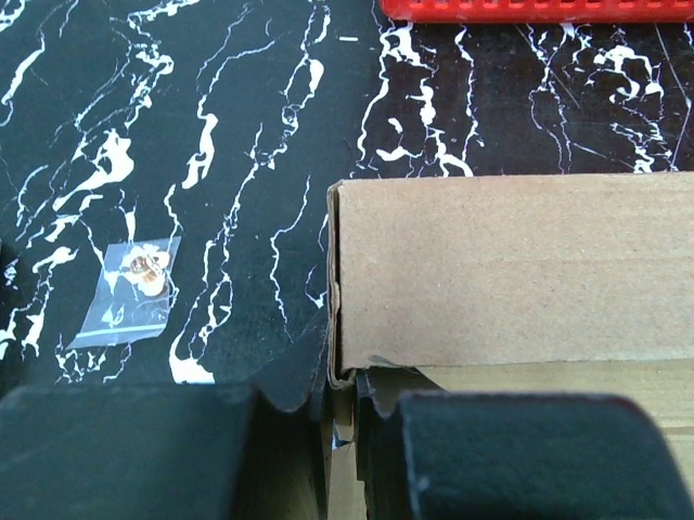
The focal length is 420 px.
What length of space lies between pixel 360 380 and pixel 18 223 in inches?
9.36

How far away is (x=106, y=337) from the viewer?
0.649ft

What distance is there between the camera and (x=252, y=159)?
9.27 inches

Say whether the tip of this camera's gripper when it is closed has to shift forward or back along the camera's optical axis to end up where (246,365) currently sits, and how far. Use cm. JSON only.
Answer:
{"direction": "forward", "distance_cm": 4.0}

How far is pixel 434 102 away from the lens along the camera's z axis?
0.243 meters

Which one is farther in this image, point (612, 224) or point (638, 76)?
point (638, 76)

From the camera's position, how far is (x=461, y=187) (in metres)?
0.104

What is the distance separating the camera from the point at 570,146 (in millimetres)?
224

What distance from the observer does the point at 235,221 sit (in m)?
0.220

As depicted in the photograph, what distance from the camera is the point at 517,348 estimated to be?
0.283 feet

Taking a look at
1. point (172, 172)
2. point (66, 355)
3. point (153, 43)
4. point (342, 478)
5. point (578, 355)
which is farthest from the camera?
point (153, 43)

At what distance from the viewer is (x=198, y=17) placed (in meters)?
0.288

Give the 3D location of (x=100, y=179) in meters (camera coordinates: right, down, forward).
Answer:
(-0.141, -0.048, 0.237)

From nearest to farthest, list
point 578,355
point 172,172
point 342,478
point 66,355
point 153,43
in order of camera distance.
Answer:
point 578,355 → point 342,478 → point 66,355 → point 172,172 → point 153,43

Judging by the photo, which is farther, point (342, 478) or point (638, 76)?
point (638, 76)

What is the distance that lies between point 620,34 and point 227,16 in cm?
25.2

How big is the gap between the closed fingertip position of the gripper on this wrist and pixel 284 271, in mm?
66

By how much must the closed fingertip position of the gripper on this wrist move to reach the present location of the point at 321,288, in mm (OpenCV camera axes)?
(-11, -8, 52)

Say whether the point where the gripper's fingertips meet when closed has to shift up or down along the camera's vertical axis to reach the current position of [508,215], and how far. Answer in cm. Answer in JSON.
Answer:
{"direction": "up", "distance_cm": 3.1}

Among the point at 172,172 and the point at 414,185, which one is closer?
the point at 414,185

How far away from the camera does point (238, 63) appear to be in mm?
267

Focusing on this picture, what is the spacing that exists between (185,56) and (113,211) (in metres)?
0.118

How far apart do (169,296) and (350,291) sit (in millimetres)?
143

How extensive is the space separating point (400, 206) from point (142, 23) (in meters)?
0.288

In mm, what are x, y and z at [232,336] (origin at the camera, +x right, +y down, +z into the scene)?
(-54, 33, 195)

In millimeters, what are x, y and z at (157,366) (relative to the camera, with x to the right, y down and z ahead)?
(-87, 47, 192)

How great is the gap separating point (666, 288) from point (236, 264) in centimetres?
17.2
